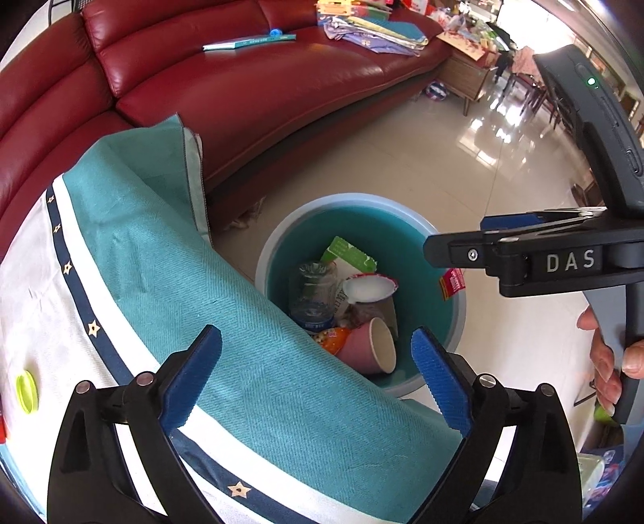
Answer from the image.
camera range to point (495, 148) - 1.174 metres
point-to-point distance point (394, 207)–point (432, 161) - 0.931 metres
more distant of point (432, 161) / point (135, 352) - Point (432, 161)
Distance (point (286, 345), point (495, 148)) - 1.768 metres
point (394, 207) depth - 0.289 metres
